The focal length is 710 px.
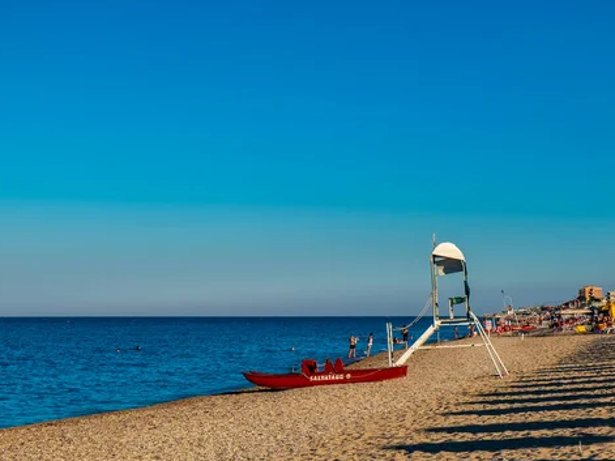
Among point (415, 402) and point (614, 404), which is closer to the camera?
point (614, 404)

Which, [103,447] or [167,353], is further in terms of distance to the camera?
[167,353]

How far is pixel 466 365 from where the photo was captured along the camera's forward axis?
33620 mm

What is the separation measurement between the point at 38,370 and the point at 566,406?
149 ft

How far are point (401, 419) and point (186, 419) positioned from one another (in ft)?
22.5

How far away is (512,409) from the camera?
1618 centimetres

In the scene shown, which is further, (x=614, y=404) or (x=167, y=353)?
(x=167, y=353)

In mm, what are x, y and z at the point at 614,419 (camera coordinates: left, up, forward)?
(-5866, -3622, 13429)

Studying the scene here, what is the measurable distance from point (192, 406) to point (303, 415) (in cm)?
686

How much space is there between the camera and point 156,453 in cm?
1535

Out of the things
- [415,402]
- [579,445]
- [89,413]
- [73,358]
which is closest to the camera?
[579,445]

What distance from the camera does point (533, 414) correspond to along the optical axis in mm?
15192

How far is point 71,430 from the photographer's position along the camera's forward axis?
2062 centimetres

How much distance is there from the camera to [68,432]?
1998 cm

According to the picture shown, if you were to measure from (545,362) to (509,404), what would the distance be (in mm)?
16610

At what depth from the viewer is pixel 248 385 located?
114ft

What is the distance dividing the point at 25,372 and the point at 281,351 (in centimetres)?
3001

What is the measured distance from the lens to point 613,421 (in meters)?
13.3

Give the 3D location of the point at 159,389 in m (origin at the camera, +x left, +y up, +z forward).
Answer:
(7.85, -8.48, 37.47)

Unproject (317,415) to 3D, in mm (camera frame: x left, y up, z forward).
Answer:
(-285, -5071, 19225)

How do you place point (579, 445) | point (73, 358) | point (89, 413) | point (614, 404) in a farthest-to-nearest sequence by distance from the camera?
1. point (73, 358)
2. point (89, 413)
3. point (614, 404)
4. point (579, 445)

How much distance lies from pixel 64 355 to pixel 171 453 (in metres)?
60.3

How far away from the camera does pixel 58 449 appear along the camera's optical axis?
16910 millimetres
